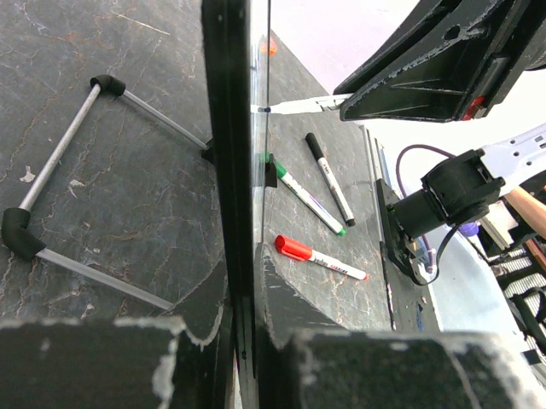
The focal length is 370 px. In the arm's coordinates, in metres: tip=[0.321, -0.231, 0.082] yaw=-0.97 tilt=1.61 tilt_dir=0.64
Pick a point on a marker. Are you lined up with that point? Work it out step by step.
Marker: at (335, 189)
Spot straight below the gripper: (146, 321)
Offset right in the image ≈ 0.221 m
Offset up in the image ≈ 0.247 m
Image right, in the arm's axes = (cos(yaw), sin(yaw)) = (cos(-0.97), sin(-0.97)) = (0.565, -0.825)
Image up, in the arm's axes = (-sin(yaw), cos(yaw)) = (0.825, 0.565)
Move = offset right × image right + offset up × image up = 0.221 × (0.565, -0.825) + 0.247 × (0.825, 0.565) = (0.329, -0.043) m
New position = tip + move = (0.321, -0.231) + (0.329, -0.043) = (0.650, -0.274) m
Distance to move = √(0.329² + (-0.043)²) = 0.332 m
Lined up (within 0.02 m)? 0.332 ≥ 0.02, so no
